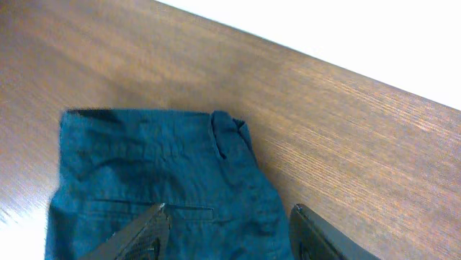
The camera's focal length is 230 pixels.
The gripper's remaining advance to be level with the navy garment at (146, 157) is 15.8 centimeters.
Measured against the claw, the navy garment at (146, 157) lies left.
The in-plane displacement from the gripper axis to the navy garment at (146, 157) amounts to 9.5 centimeters left and 7.0 centimeters down.
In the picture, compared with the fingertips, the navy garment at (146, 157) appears higher.
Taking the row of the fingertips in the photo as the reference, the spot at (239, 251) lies below it.
